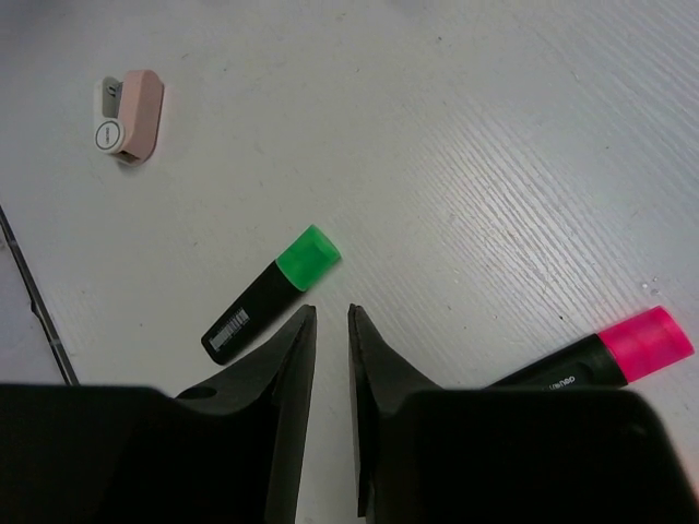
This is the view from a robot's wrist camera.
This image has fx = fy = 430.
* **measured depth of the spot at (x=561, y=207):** 229 millimetres
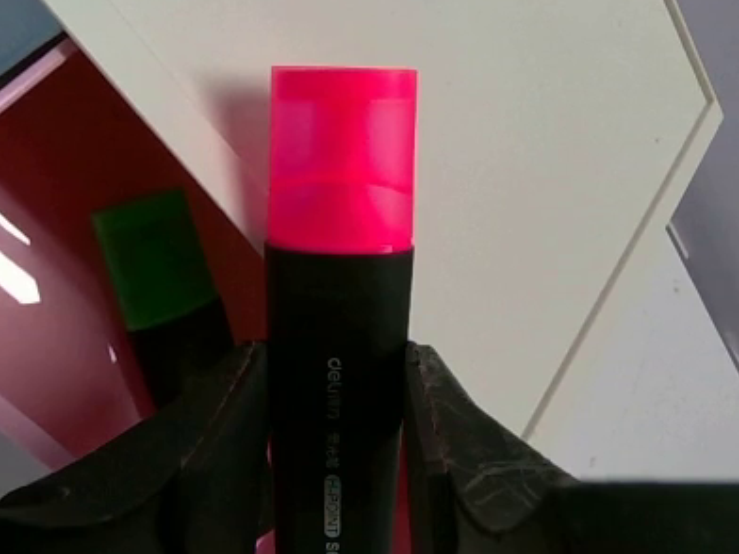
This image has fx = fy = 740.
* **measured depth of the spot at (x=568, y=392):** 208 millimetres
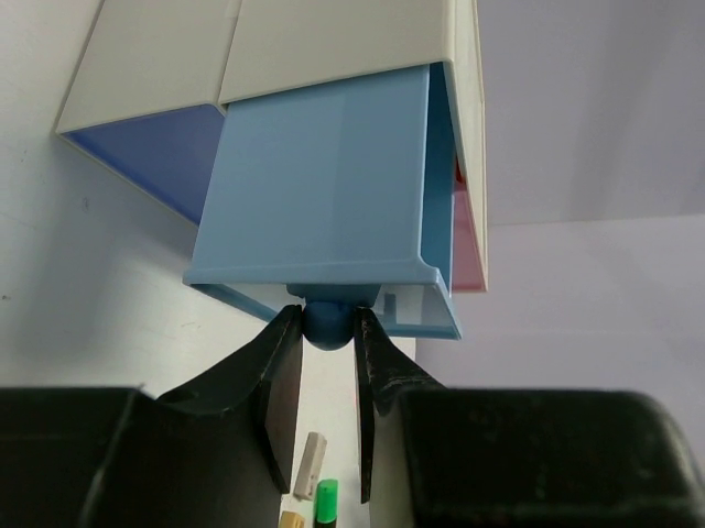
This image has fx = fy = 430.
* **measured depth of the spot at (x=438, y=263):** 177 millimetres
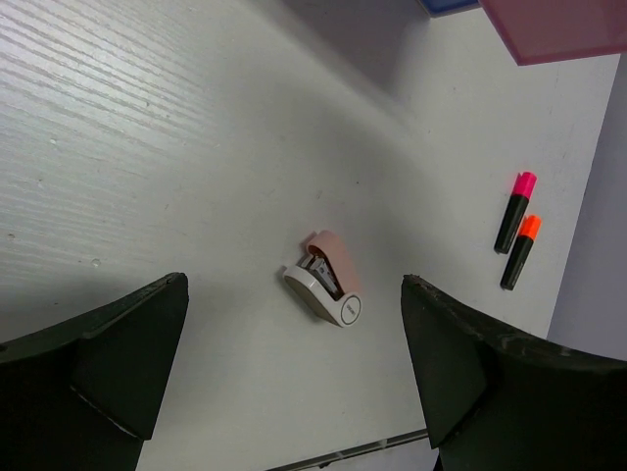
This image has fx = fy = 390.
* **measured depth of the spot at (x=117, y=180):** 179 millimetres
